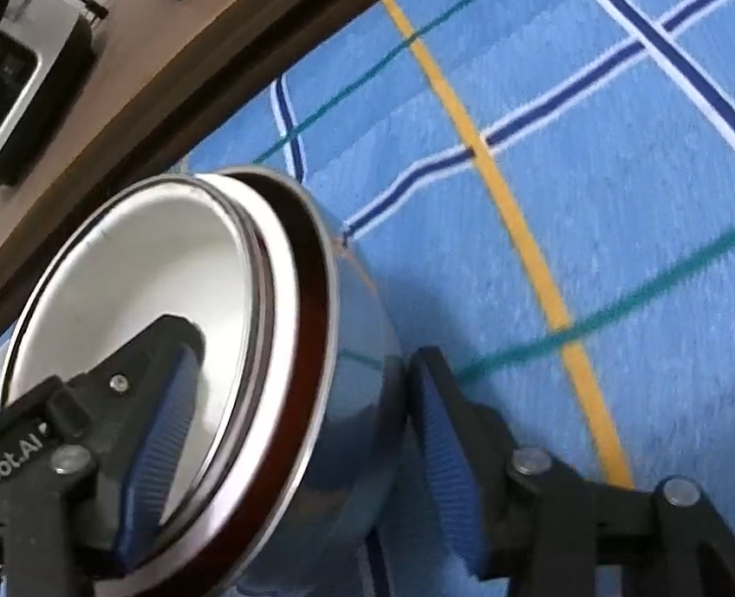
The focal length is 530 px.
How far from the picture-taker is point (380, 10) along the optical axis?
9.86 inches

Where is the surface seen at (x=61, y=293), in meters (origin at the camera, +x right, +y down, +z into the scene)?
(-0.096, 0.001, 0.148)

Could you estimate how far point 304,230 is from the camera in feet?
0.357

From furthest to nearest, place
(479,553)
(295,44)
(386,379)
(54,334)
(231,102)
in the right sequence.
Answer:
1. (231,102)
2. (295,44)
3. (54,334)
4. (386,379)
5. (479,553)

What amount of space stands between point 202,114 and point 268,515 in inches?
11.89

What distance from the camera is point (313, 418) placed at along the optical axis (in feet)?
0.292

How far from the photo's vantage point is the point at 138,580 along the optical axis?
0.271 ft

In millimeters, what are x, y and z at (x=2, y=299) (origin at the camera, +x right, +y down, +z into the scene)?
(-357, 12, 435)

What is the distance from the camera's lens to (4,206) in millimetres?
428

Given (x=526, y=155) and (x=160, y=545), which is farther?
(x=526, y=155)

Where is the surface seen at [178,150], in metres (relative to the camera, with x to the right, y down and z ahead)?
(-0.131, -0.102, 0.341)

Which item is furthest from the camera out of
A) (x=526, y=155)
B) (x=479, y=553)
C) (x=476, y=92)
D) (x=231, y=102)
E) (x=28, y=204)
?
(x=28, y=204)

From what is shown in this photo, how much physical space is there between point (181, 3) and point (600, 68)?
307 mm

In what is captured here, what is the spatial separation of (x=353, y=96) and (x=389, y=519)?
183 mm

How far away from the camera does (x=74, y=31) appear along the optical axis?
0.389m

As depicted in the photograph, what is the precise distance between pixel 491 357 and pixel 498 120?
0.087 m

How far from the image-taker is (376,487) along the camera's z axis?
10.8 centimetres

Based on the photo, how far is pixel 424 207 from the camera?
19.0cm

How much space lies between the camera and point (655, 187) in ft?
0.463

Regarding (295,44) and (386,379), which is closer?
(386,379)

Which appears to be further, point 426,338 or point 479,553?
point 426,338

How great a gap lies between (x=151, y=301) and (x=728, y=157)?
0.598ft
